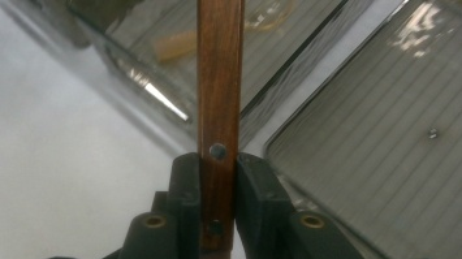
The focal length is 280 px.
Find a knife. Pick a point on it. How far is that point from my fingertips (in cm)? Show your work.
Where the fingertips would meet: at (214, 172), depth: about 11.2 cm
Knife: at (219, 78), depth: about 7.9 cm
Ahead = object depth - fingertip depth = 7.9 - 11.2 = -3.3 cm
Right of the fingertips: about -0.1 cm
Down from the fingertips: about -2.8 cm
Distance = sqrt(ahead^2 + right^2 + down^2) = sqrt((-3.3)^2 + (-0.1)^2 + (-2.8)^2) = 4.3 cm
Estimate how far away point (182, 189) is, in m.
0.07
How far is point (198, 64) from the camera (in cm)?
7.8
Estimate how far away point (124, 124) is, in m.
0.25
